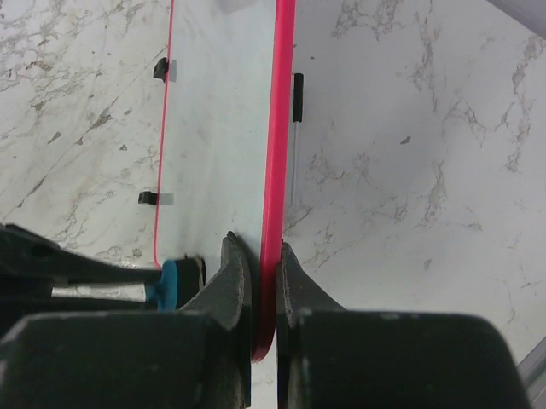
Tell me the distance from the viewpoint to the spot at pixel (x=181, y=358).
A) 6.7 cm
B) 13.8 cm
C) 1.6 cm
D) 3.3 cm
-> D) 3.3 cm
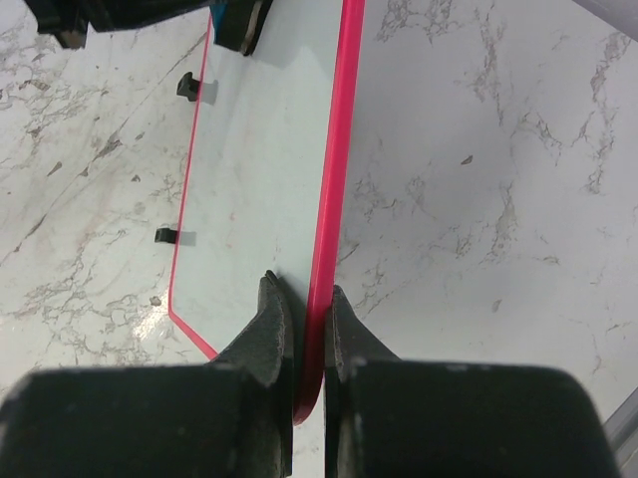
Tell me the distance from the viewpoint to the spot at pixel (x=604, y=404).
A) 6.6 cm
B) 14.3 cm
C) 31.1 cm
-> C) 31.1 cm
